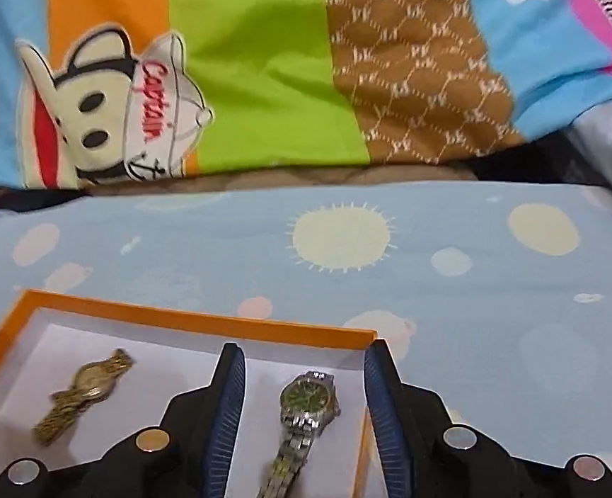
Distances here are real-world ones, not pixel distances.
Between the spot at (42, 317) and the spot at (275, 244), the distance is 6.2 inches.
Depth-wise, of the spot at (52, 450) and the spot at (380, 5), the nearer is the spot at (52, 450).
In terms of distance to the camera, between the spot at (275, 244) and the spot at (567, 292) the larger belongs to the spot at (275, 244).
